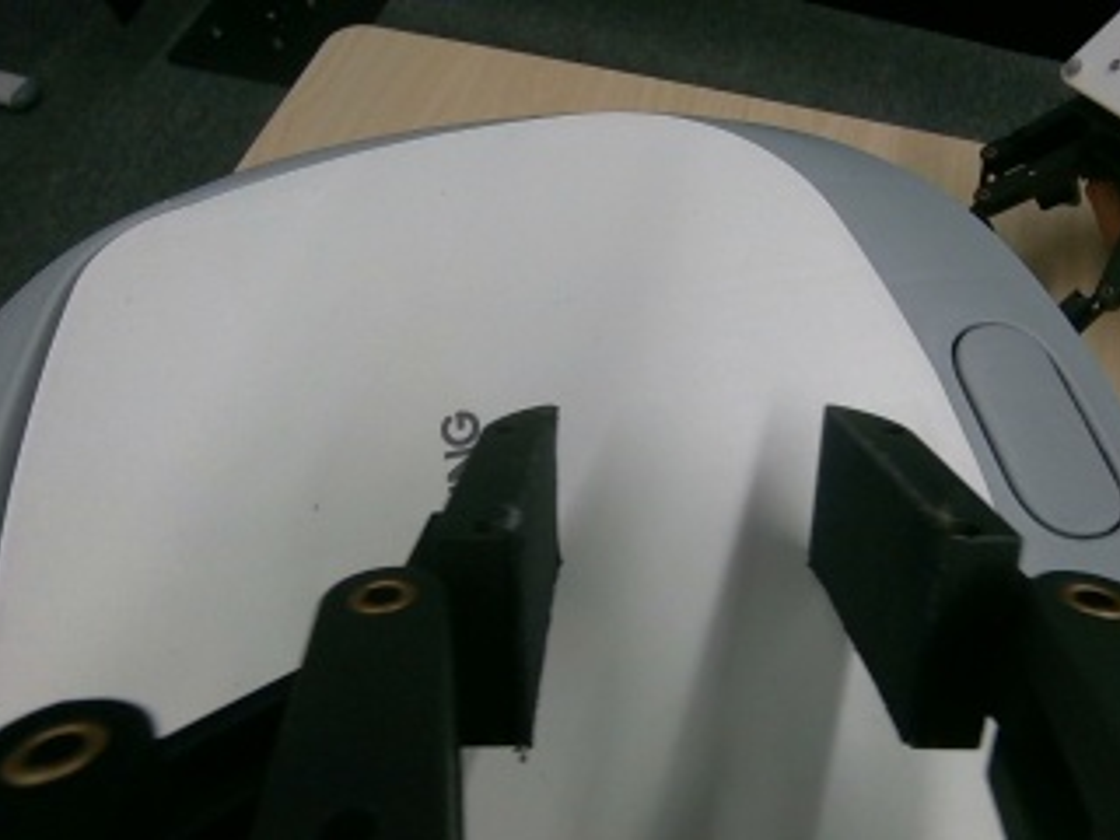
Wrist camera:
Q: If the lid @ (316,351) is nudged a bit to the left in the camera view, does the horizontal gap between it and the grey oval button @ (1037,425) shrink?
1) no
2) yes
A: 1
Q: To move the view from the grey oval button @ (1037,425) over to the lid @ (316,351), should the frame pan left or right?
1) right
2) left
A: 2
